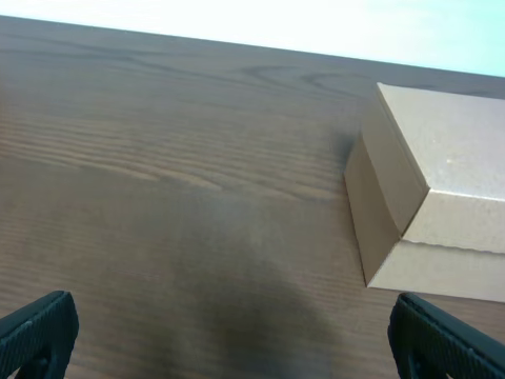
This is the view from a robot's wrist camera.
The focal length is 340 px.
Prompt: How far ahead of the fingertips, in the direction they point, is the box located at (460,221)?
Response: 10.0 cm

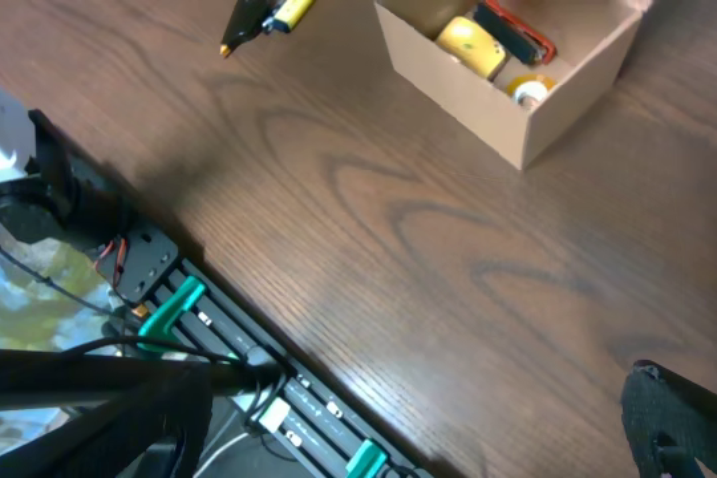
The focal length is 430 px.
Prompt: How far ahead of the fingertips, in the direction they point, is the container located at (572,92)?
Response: 31.1 cm

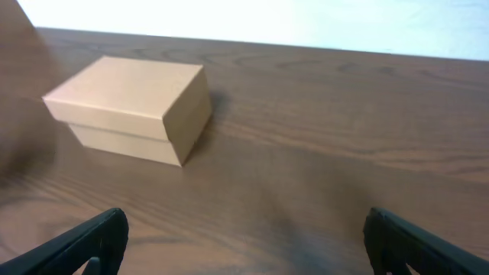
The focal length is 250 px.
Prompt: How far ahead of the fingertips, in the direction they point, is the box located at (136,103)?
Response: 24.4 cm

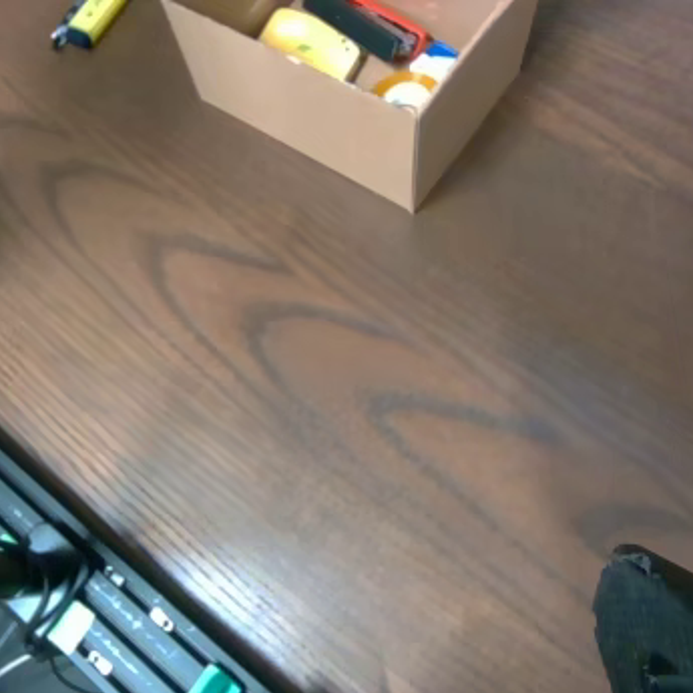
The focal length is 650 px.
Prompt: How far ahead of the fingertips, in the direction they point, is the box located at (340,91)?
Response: 34.0 cm

